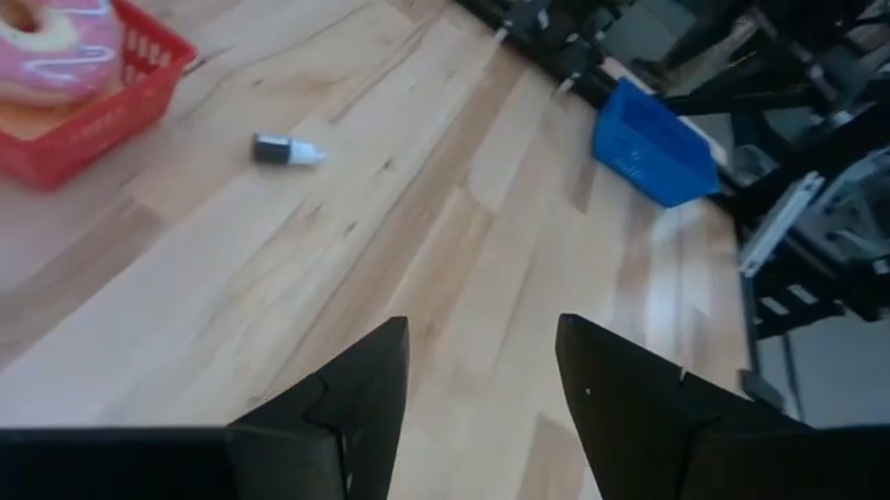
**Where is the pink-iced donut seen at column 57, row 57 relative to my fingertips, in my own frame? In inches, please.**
left: 7.8 inches / up: 2.8 inches / forward: 5.4 inches

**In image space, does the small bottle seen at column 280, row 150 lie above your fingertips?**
yes

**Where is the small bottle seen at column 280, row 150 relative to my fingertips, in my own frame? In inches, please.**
left: 5.0 inches / up: 0.7 inches / forward: 8.6 inches

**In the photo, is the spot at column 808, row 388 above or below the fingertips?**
below

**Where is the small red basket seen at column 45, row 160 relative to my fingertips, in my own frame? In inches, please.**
left: 8.2 inches / up: 0.9 inches / forward: 4.9 inches

